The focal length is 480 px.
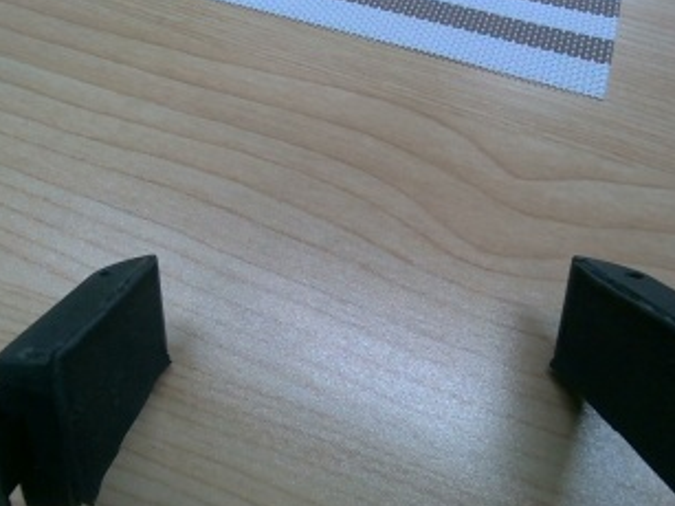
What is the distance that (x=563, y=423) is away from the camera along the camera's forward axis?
0.096 m

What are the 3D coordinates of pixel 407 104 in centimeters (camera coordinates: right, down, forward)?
(2.0, -4.2, 13.5)

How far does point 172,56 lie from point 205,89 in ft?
0.060

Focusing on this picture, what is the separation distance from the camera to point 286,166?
12.4cm

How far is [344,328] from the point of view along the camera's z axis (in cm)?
10.3

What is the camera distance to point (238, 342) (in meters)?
0.101

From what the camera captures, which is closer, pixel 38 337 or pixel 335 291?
pixel 38 337

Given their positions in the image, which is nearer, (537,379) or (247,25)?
(537,379)

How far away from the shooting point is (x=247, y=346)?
101 millimetres

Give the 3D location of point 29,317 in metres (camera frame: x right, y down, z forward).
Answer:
(-0.068, 0.014, 0.102)

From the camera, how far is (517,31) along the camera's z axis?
15.1cm

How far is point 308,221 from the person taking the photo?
116mm

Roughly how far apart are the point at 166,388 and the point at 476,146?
9.7cm

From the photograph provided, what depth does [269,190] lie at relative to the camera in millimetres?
120

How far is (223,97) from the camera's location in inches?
5.30

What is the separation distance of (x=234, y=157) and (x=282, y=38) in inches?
1.89

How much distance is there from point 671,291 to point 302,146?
0.285ft

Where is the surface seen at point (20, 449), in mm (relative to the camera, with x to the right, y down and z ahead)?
(-40, 25, 58)

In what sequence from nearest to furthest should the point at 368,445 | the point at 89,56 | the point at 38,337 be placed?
the point at 38,337, the point at 368,445, the point at 89,56

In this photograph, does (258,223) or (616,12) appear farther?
(616,12)

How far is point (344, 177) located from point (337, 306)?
0.117 ft

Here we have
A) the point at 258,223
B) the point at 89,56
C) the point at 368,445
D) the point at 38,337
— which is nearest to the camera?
the point at 38,337
